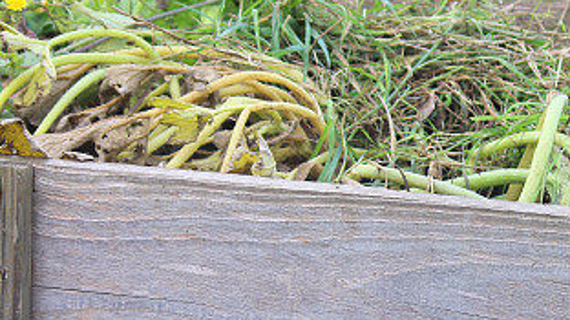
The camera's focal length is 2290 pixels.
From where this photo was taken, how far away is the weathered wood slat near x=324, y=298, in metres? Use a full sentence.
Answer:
The depth of the weathered wood slat near x=324, y=298 is 1.567 metres.
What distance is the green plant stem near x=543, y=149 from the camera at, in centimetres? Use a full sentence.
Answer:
Looking through the camera, the green plant stem near x=543, y=149 is about 166.3 centimetres away.
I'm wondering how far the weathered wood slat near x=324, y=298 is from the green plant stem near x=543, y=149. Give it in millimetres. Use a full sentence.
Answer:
Taking depth into account, the green plant stem near x=543, y=149 and the weathered wood slat near x=324, y=298 are 210 millimetres apart.
